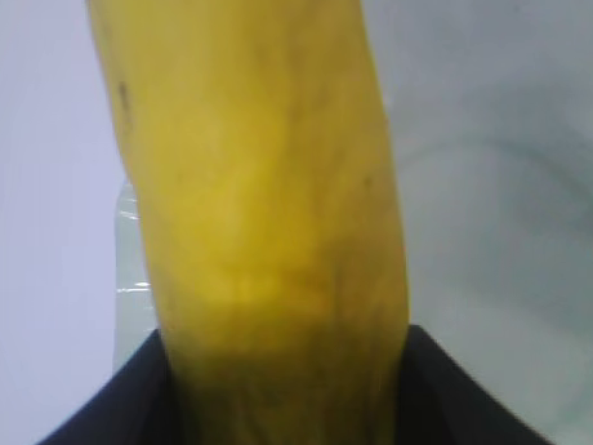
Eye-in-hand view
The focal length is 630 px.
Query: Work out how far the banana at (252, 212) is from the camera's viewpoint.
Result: 3.1 in
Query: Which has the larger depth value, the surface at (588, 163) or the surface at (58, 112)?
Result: the surface at (58, 112)
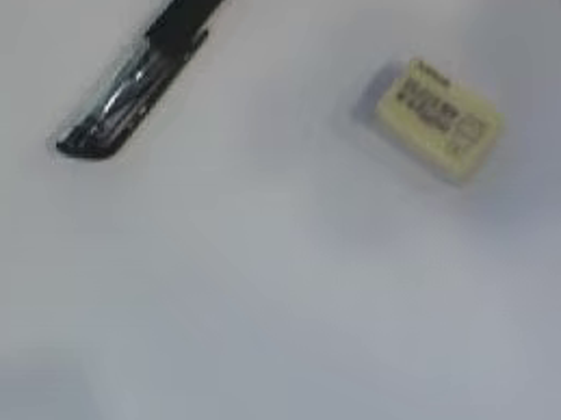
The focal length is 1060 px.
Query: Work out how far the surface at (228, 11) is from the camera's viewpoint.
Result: 12.2 in
